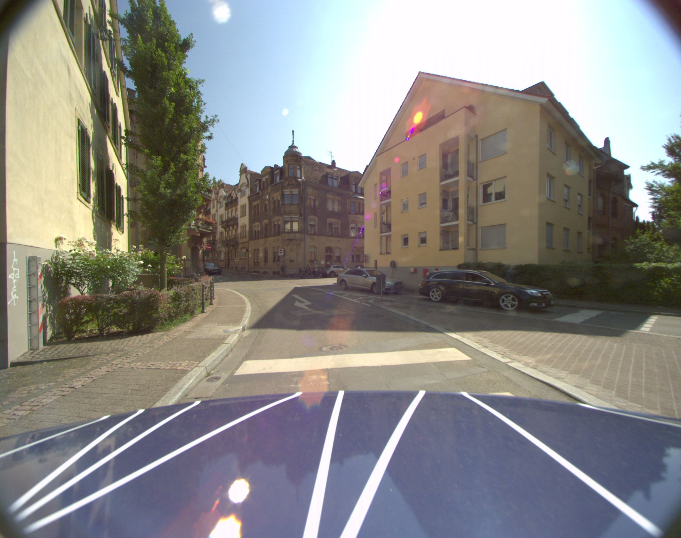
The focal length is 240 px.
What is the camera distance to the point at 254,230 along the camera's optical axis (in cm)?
3622

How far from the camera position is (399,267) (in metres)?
19.0

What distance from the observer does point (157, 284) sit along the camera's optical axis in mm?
11091

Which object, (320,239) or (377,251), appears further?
(320,239)

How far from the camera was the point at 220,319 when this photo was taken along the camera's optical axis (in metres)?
7.17

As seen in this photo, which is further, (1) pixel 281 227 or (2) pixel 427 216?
(1) pixel 281 227

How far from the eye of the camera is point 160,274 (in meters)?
9.51

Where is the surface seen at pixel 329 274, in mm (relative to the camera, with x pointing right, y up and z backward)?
(-1438, -395, -28479)

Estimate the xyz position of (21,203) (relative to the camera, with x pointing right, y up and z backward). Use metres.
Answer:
(-5.04, 1.07, -3.76)

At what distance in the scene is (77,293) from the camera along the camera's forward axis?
4.98 metres

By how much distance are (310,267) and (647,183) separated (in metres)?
27.9

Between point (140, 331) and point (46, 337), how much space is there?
141 centimetres

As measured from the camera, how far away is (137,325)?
4855 millimetres

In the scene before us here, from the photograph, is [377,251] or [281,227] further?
[281,227]

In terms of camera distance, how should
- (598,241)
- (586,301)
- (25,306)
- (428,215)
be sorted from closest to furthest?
(25,306) < (586,301) < (428,215) < (598,241)

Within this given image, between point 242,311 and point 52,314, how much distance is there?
14.2 feet

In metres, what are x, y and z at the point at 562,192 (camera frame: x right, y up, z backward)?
(13.70, 4.88, -14.84)

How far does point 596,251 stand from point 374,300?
2155cm

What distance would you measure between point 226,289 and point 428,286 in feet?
43.0

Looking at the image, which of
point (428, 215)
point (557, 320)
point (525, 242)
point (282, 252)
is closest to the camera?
point (557, 320)

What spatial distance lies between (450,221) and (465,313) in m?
9.77

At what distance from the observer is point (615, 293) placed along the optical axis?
9566mm

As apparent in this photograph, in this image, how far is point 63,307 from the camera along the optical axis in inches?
171
